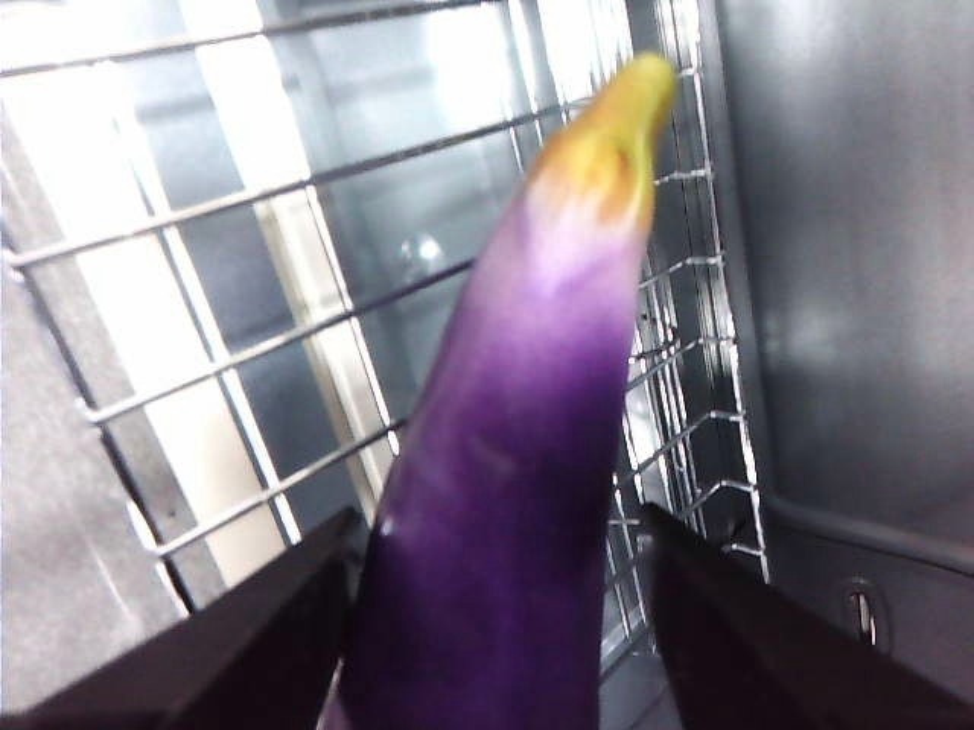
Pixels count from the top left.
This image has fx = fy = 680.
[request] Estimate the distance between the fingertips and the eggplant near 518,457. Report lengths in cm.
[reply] It's 2.4 centimetres.
